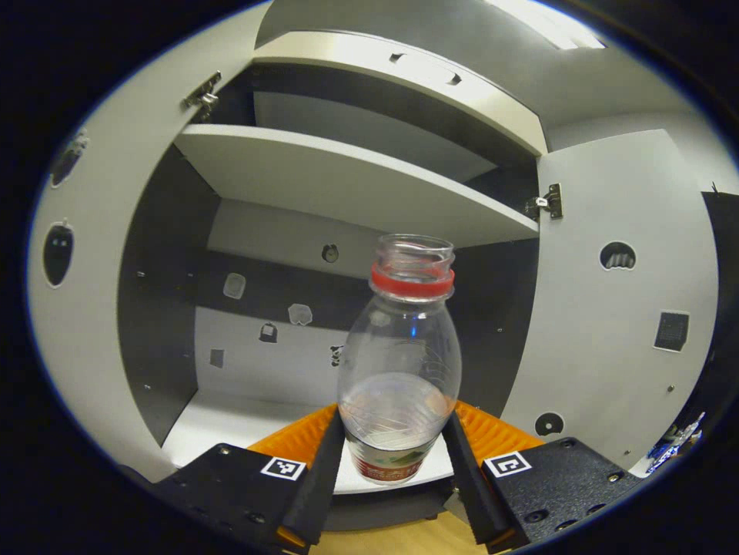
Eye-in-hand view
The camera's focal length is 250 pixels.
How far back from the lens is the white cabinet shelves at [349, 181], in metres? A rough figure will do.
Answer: 0.27 m
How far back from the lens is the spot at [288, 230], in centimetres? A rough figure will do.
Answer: 43 cm
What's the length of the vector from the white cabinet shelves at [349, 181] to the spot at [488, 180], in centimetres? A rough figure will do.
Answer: 30 cm
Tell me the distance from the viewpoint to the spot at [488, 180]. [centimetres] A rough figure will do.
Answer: 40 cm
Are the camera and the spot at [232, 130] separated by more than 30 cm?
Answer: no
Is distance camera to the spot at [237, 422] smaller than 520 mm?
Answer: yes
